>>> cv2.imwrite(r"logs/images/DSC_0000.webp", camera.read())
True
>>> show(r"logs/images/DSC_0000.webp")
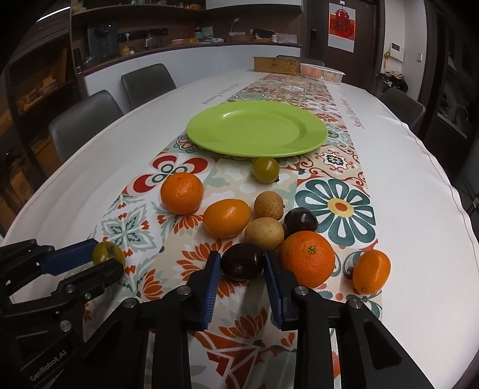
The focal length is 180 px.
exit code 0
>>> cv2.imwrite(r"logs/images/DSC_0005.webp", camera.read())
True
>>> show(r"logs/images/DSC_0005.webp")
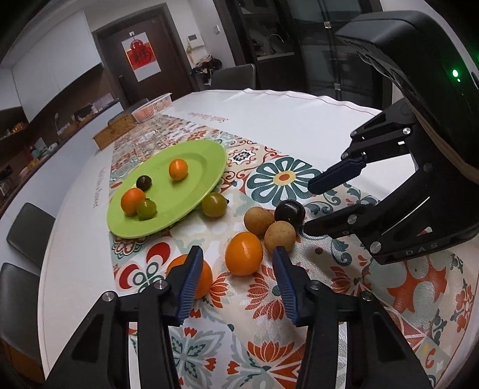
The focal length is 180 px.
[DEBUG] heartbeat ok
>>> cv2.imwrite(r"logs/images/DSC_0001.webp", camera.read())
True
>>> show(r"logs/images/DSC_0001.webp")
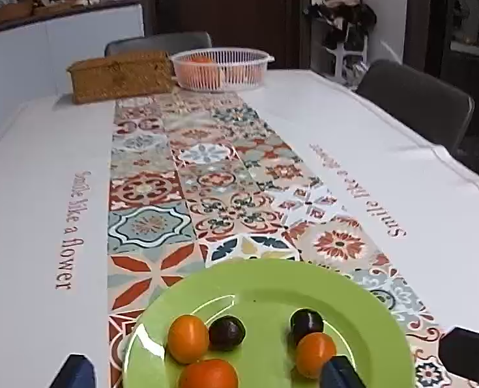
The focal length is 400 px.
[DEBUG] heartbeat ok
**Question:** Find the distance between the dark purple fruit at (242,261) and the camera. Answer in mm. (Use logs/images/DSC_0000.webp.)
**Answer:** 116 mm

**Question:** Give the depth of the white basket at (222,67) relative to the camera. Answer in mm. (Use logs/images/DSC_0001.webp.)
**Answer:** 961 mm

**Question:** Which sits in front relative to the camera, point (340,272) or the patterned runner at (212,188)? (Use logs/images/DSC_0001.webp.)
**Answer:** Point (340,272)

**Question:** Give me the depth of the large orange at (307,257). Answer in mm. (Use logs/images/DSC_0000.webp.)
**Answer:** 105 mm

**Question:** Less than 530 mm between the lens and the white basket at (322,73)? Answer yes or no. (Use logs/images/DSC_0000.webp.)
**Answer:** No

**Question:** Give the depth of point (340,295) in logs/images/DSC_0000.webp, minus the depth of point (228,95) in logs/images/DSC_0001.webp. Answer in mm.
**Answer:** -850 mm

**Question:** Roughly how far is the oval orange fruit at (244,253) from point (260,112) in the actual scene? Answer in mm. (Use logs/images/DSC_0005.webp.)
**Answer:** 384 mm

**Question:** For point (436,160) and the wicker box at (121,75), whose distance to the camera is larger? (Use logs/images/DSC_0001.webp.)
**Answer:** The wicker box at (121,75)

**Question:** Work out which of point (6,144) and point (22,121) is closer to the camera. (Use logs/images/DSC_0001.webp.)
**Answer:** Point (6,144)

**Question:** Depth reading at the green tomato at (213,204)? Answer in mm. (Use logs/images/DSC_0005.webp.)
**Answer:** 194 mm

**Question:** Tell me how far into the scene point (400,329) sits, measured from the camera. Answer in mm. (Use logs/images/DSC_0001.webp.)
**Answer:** 294 mm

